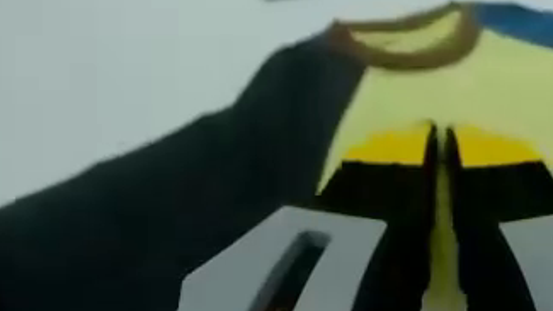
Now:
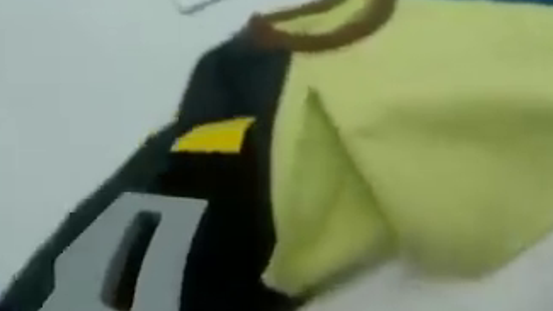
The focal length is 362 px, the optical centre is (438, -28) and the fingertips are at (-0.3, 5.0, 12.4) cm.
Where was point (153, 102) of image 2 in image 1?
[213, 84]
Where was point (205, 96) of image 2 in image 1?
[267, 92]
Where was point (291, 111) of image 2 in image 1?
[354, 129]
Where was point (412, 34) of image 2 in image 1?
[491, 74]
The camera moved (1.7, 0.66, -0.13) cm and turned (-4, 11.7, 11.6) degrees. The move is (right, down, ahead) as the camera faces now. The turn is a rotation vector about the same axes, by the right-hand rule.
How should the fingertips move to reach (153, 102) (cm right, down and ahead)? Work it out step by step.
In image 1: (213, 84)
Lens distortion: too large to triangulate
Depth ≈ 16.9 cm
Right of the camera ≈ -18.5 cm
Down from the camera ≈ 8.5 cm
Offset = (right, down, depth) − fingertips = (-18.5, 8.5, 16.9) − (-0.3, 5.0, 12.4) = (-18.2, 3.5, 4.5) cm
Between the fingers? no
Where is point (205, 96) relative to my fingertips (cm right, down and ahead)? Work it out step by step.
In image 1: (267, 92)
Lens distortion: too large to triangulate
Depth ≈ 17.5 cm
Right of the camera ≈ -14.1 cm
Down from the camera ≈ 7.4 cm
Offset = (right, down, depth) − fingertips = (-14.1, 7.4, 17.5) − (-0.3, 5.0, 12.4) = (-13.8, 2.4, 5.1) cm
Between the fingers? no
